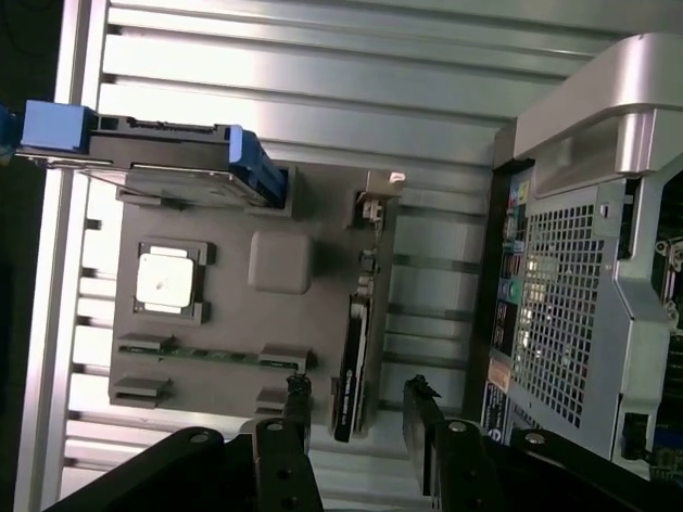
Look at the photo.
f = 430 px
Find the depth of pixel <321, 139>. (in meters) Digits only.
0.347
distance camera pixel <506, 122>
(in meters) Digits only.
0.345
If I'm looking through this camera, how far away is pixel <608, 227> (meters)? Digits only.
0.192
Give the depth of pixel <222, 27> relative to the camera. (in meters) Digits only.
0.348
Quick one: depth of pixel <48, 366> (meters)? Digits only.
0.351
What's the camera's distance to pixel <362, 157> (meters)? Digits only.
0.347
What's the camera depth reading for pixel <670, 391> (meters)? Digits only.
0.326
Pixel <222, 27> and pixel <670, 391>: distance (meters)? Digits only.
0.456
